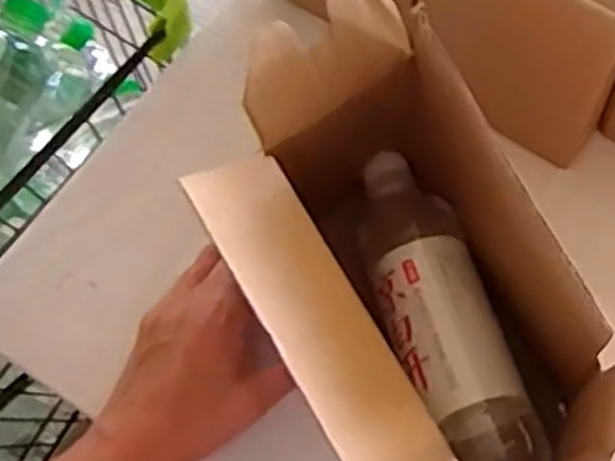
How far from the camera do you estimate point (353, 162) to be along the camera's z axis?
531 mm

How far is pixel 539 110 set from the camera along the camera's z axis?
50.4 cm

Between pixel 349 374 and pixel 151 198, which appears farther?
pixel 151 198

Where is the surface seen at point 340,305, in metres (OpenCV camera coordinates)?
(0.016, 0.036, 0.390)

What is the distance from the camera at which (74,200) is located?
0.58 metres

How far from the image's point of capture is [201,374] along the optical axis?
0.47 meters

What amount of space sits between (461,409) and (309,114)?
17.1 centimetres

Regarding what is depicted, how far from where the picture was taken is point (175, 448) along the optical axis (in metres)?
0.47

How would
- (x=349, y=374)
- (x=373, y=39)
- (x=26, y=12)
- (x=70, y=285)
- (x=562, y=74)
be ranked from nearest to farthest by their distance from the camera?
1. (x=349, y=374)
2. (x=373, y=39)
3. (x=562, y=74)
4. (x=70, y=285)
5. (x=26, y=12)

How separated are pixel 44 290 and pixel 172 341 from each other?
12.0 centimetres

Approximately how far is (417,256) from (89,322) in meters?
0.23

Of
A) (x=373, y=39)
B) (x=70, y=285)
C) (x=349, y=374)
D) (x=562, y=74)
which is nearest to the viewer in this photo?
(x=349, y=374)

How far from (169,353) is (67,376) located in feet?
0.34

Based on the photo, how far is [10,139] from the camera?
2.165 ft

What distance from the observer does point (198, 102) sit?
0.59 metres

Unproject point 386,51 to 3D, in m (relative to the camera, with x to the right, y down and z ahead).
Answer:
(0.042, -0.094, 0.435)

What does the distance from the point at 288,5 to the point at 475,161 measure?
33.2 centimetres

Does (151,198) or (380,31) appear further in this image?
(151,198)

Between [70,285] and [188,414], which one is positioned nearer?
[188,414]

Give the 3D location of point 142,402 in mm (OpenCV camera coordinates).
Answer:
(-93, 98, 479)

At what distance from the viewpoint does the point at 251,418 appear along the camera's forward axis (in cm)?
47.5

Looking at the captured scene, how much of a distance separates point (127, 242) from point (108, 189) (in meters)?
0.04

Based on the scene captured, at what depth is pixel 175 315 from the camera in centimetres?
49.2
